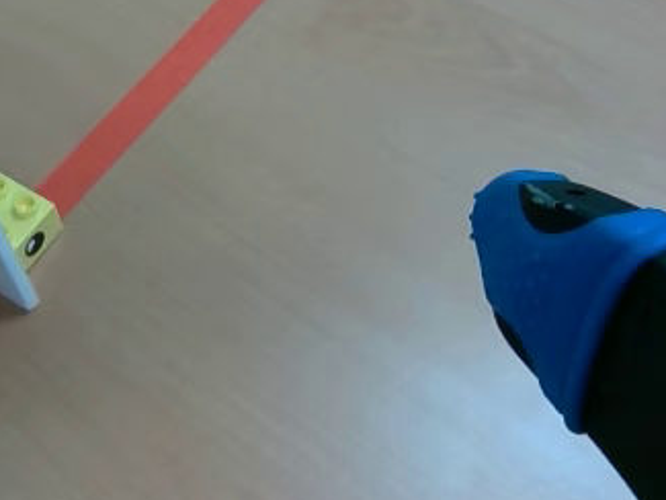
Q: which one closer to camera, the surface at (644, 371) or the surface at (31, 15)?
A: The surface at (644, 371) is the nearer one.
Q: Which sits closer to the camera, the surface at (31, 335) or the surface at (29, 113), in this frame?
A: The surface at (31, 335) is nearer.
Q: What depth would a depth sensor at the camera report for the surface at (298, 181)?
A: Roughly 0.35 metres.
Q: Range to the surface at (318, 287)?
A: Close to 0.33 metres.
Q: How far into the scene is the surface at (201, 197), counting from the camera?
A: Maybe 0.34 metres.
